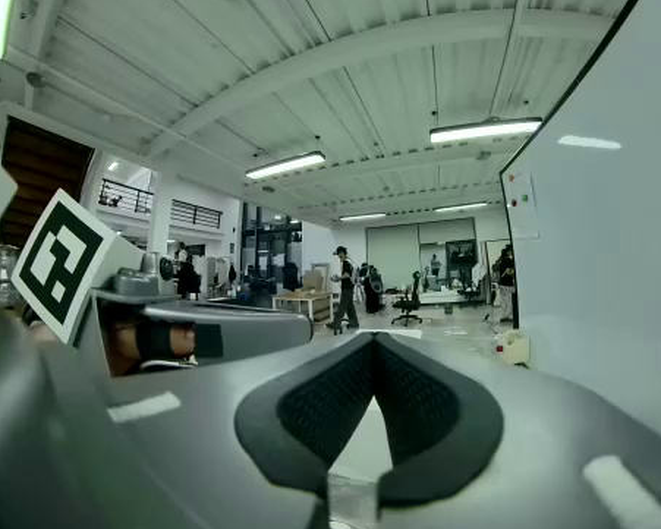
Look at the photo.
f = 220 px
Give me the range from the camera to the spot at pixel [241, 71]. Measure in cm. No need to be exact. 147 centimeters.
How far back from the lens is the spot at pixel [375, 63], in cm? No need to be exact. 135 centimeters.
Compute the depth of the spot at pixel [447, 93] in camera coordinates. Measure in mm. 1526 millimeters.
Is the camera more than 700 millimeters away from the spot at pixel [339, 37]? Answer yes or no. Yes.
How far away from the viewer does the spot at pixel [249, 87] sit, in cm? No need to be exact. 154 centimeters.
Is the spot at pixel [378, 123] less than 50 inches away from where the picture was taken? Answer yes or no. No.
